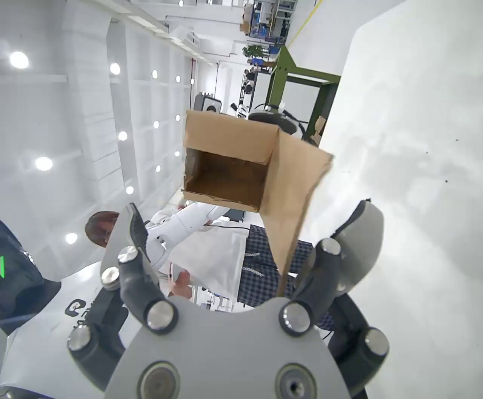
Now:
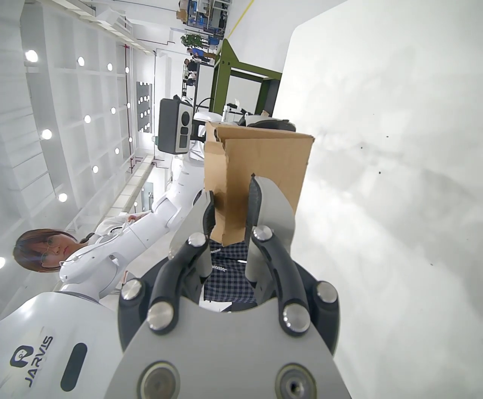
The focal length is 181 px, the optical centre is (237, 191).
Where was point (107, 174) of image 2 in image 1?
[167, 174]
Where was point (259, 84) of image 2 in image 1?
[317, 89]
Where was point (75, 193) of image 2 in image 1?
[140, 187]
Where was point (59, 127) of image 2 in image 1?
[133, 130]
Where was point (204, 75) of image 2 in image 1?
[260, 83]
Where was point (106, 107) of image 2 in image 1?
[172, 114]
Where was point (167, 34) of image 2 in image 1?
[230, 47]
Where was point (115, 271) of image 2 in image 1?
[162, 252]
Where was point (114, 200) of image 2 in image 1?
[170, 197]
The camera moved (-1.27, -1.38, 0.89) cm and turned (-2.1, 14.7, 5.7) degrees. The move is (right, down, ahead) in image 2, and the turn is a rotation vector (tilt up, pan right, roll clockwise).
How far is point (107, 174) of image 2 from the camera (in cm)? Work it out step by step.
Same point in image 1: (167, 174)
Lens distortion: small
With the camera's turn undone = (167, 174) rotated by (2.1, -14.7, -5.7) degrees = (104, 175)
Parallax in x = 104 − 107 = -3 px, too small to triangulate
Depth ≈ 519.4 cm
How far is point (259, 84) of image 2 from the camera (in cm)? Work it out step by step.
Same point in image 1: (317, 89)
Lens distortion: small
With the camera's turn undone = (317, 89) rotated by (2.1, -14.7, -5.7) degrees = (257, 83)
Parallax in x = 257 − 259 = -2 px, too small to triangulate
Depth ≈ 100.4 cm
